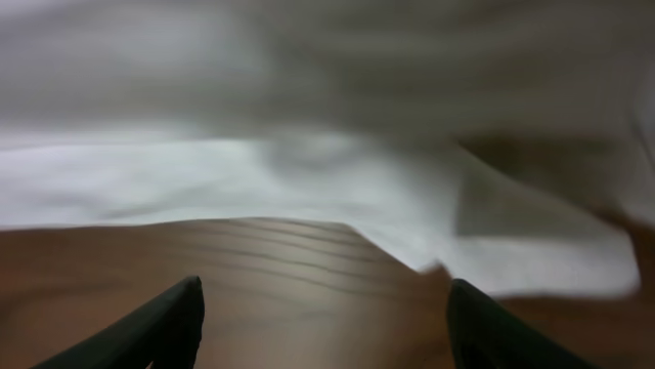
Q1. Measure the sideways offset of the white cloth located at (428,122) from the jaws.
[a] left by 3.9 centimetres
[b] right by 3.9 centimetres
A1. b

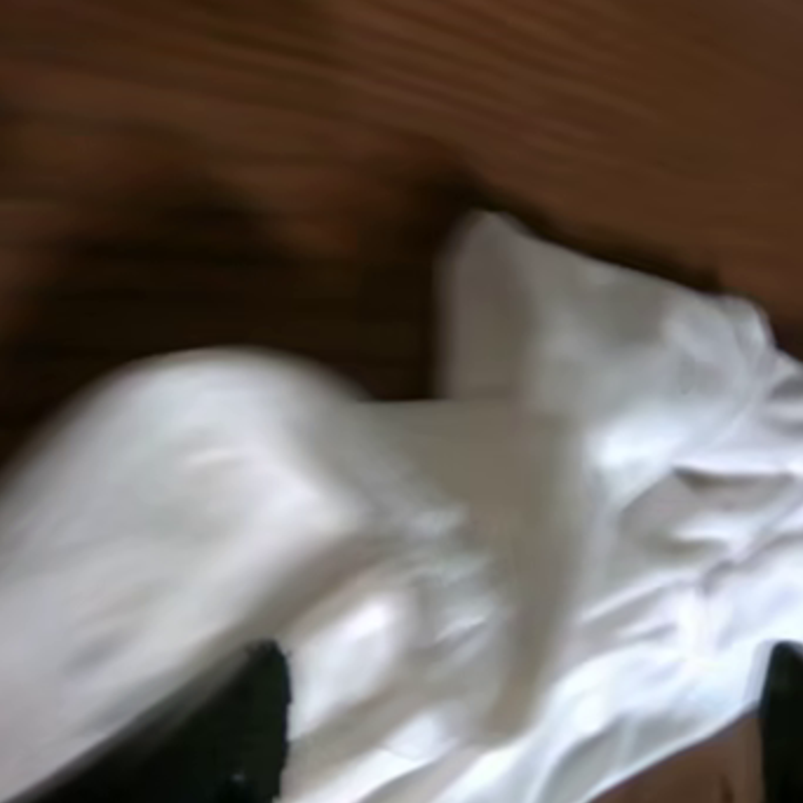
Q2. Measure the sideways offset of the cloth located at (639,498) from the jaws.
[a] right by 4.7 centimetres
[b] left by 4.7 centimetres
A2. a

